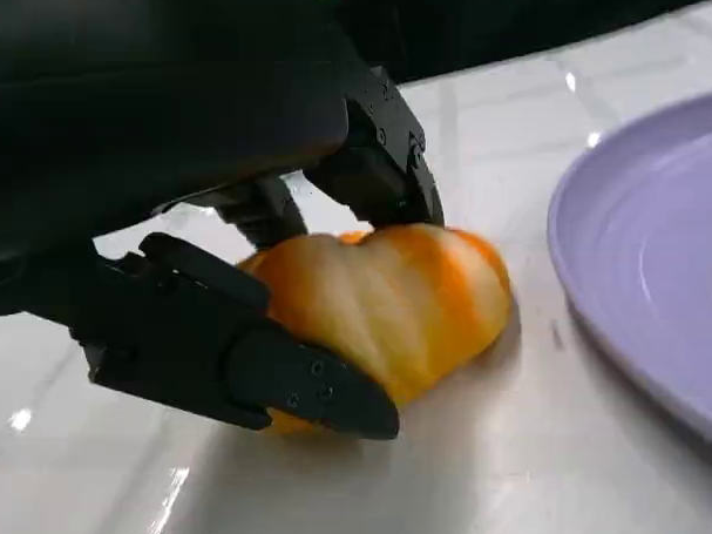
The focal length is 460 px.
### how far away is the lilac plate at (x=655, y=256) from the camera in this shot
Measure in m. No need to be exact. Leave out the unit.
0.16

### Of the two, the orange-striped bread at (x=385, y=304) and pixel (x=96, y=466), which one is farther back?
pixel (x=96, y=466)

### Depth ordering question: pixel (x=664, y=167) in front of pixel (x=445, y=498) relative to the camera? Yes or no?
no

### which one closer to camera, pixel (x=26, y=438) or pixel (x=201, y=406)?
pixel (x=201, y=406)

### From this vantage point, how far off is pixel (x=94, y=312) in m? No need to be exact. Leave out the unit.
0.08

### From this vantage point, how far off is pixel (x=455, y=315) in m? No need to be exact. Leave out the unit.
0.14

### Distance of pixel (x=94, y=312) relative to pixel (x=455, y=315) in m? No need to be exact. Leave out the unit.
0.09

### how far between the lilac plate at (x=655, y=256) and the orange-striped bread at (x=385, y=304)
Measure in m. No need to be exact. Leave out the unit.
0.10

